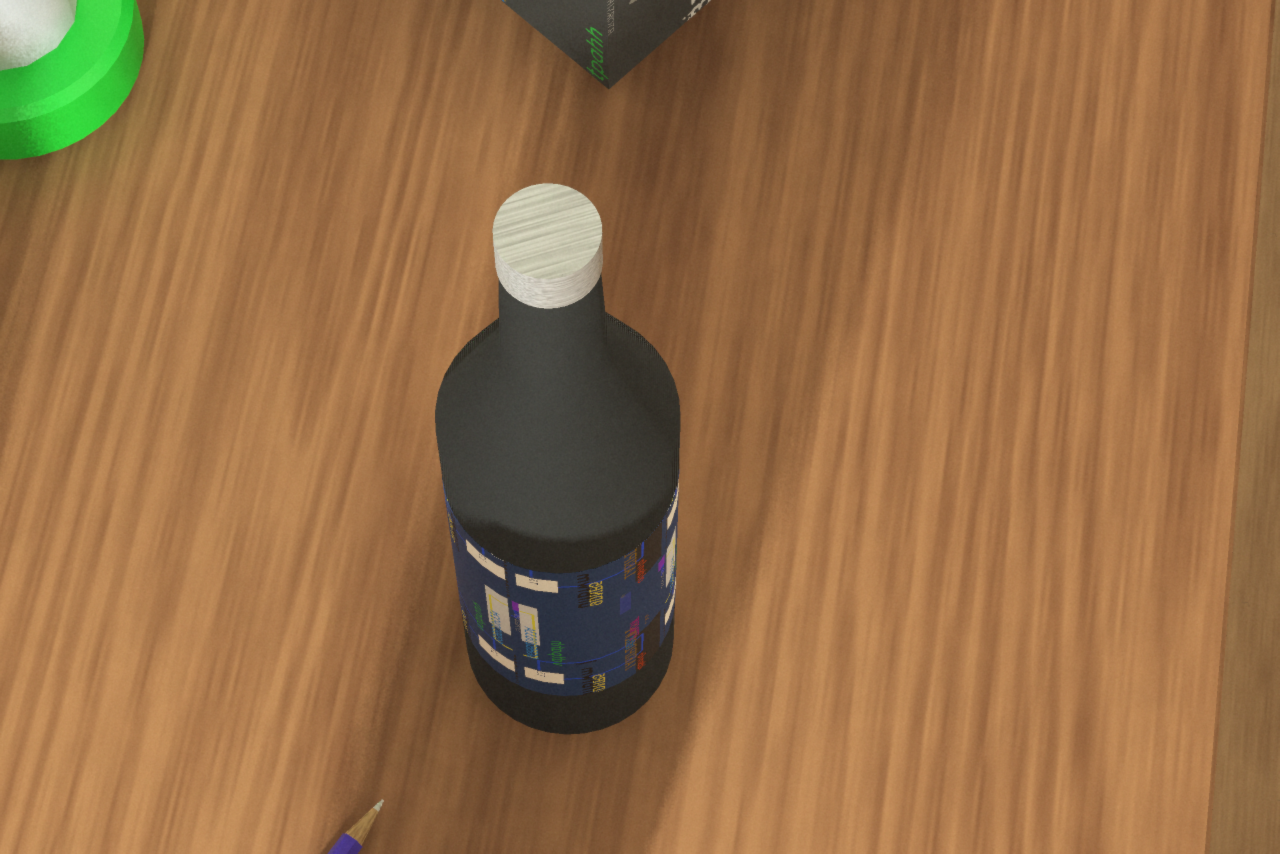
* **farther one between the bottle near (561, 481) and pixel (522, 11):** Pixel (522, 11).
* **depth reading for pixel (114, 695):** 106cm.
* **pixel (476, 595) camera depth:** 97cm.
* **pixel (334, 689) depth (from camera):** 106cm.
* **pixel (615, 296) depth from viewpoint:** 113cm.
